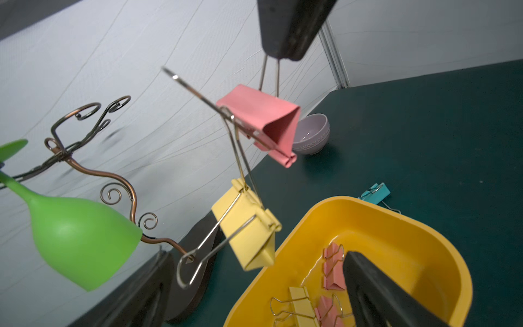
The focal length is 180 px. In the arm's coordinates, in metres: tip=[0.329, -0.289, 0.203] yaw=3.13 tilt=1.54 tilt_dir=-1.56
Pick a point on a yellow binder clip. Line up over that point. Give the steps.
Yellow binder clip: at (248, 229)
Going straight down, the gripper lands at: (258, 261)
Offset right in the image: about 0.002 m
Offset up in the image: about 0.009 m
Image right, in the arm's axes = (cos(yaw), sin(yaw)) = (cos(3.13), sin(3.13)) = (-1.000, 0.012)
Image up, in the arm's axes = (-sin(yaw), cos(yaw)) = (-0.012, -1.000)
Move = offset right * image right + offset up * image up = 0.002 * (-1.000, 0.012) + 0.009 * (-0.012, -1.000) = (-0.002, -0.009) m
New position = tip + move = (0.329, -0.289) + (-0.002, -0.009) = (0.327, -0.298) m
Length of the move = sqrt((-0.002)^2 + (-0.009)^2) = 0.009 m
Lined up before moving (within 0.02 m)? 0.009 < 0.02, so yes
